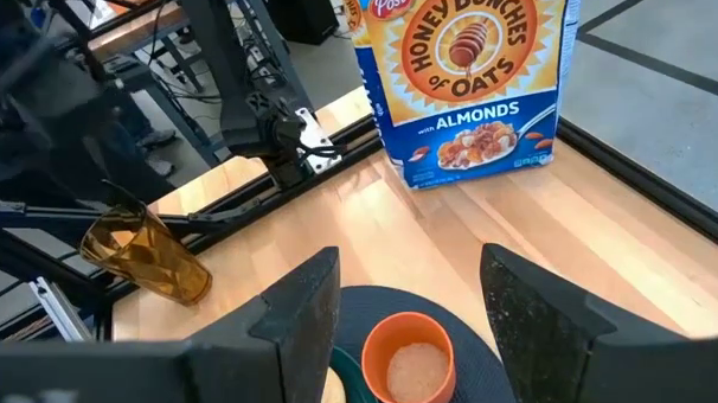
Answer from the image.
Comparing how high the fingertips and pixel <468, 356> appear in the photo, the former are higher.
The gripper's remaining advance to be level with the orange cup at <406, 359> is 22.8 centimeters.
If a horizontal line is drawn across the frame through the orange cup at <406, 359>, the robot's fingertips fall above it.
